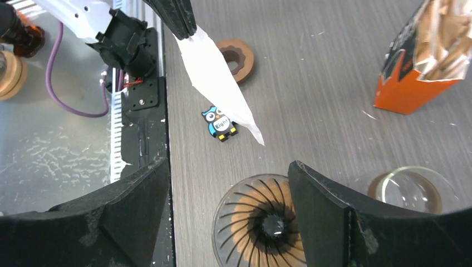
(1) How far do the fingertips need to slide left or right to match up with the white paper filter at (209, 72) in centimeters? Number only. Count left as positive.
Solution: 1.5
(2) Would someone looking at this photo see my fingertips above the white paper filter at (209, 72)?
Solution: no
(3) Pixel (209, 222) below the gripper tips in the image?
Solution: yes
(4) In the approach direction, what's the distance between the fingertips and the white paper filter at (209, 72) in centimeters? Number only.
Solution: 7.2
